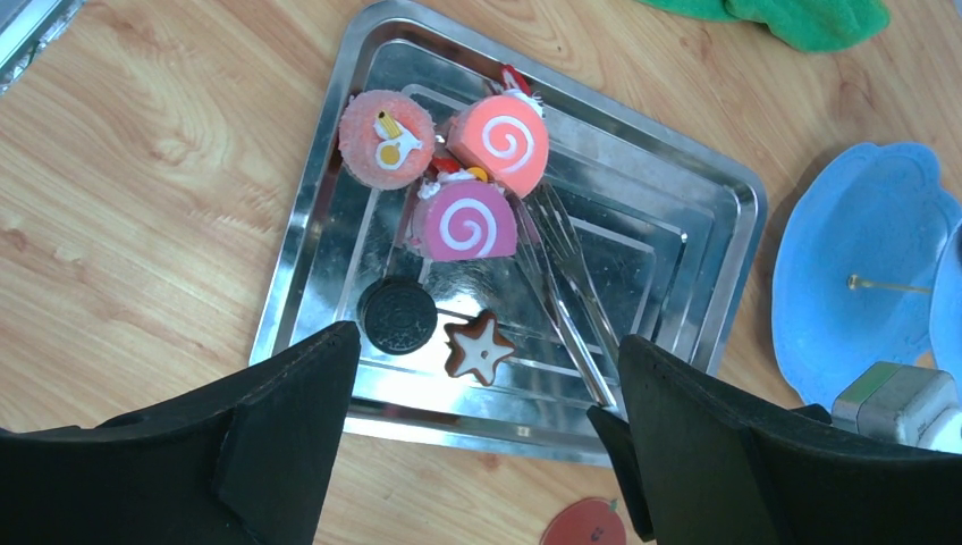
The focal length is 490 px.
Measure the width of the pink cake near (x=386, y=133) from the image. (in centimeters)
Looks like 4.8 centimeters.
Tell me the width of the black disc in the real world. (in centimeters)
roughly 4.7 centimeters
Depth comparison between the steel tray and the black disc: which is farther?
the steel tray
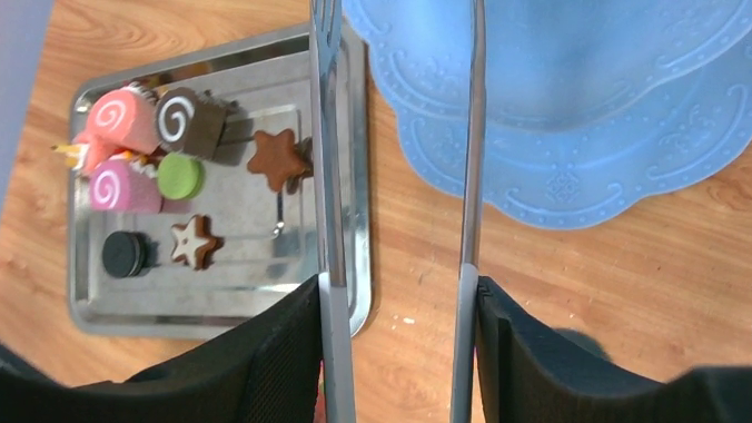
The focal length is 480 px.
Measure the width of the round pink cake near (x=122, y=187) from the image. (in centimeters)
Looks like 6.1 centimeters.
